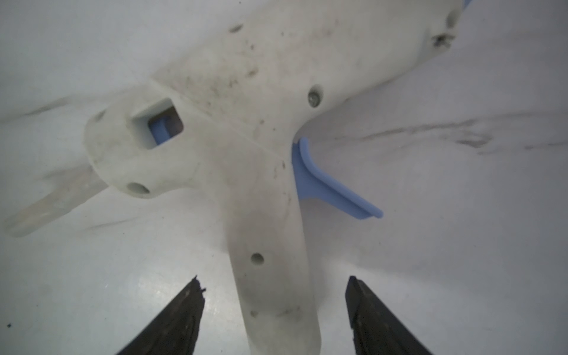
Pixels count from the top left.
How far apart are the spot at pixel column 240, row 112 and the spot at pixel column 366, row 168 in real space, point to point?
1. 7.1 cm
2. 13.7 cm
Answer: 1
Guess how far the spot at pixel column 144, row 41 is from the lens.
1. 20.5 cm
2. 40.7 cm
3. 10.4 cm
Answer: 3
How much distance separates the camera from the blue trigger at column 326, row 184?
1. 2.0 cm
2. 4.2 cm
3. 1.0 cm
4. 8.7 cm
Answer: 4
I need to know if the spot at pixel column 366, row 168 is closer than 18 cm to the camera.
1. No
2. Yes
Answer: 2
what is distance of the spot at pixel column 493, row 291 to the camera
1. 10.6 cm
2. 16.7 cm
Answer: 1
